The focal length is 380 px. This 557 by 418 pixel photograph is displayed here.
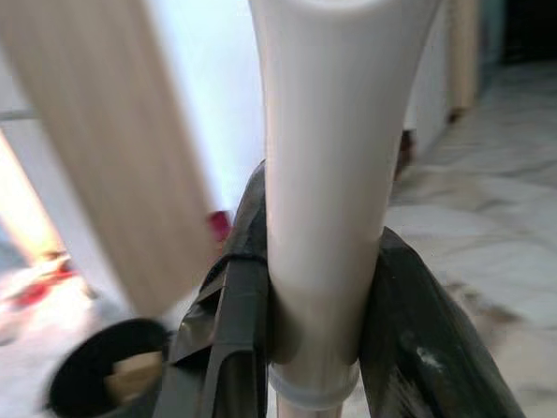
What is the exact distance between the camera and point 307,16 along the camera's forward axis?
0.06 meters

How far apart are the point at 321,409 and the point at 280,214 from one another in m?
0.06

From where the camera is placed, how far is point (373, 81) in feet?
0.20

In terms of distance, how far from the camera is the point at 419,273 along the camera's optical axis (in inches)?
2.60

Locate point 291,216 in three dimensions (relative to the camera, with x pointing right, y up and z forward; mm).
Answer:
(2, -1, 64)

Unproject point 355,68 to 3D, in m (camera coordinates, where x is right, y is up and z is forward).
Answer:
(0.012, 0.022, 0.059)

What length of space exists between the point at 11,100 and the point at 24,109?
65 mm

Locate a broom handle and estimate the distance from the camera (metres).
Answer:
(325, 173), 0.059 metres

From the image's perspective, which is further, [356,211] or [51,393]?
[51,393]

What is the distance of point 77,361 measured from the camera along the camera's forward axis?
892 millimetres

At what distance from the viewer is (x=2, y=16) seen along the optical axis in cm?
92.1

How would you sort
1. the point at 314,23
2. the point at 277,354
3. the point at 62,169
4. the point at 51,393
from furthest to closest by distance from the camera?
the point at 62,169
the point at 51,393
the point at 277,354
the point at 314,23

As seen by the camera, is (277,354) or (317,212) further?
(277,354)

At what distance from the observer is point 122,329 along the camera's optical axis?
3.120 ft

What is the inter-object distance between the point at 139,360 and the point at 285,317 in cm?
100.6

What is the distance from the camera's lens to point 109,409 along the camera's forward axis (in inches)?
36.23

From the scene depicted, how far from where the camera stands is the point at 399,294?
61mm

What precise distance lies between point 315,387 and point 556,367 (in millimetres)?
1080
